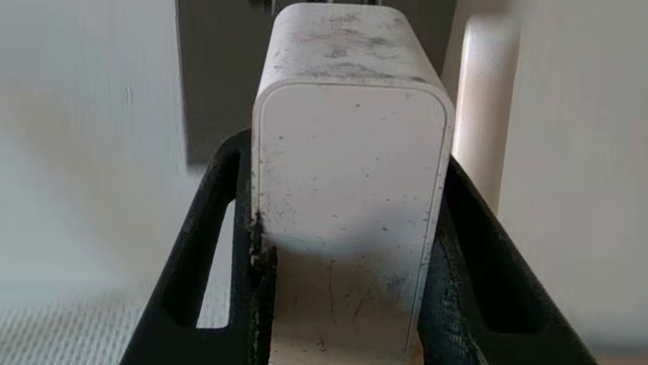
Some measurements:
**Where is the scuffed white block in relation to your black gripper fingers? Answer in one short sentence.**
The scuffed white block is between the two black gripper fingers.

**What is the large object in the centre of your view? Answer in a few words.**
A scuffed white rounded block, like a power adapter

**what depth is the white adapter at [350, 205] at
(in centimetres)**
about 9.4cm

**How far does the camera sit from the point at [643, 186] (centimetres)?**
about 26.4cm

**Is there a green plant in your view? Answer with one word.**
No

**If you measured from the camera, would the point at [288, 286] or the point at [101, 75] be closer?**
the point at [288, 286]

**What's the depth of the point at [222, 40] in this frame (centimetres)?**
about 19.5cm

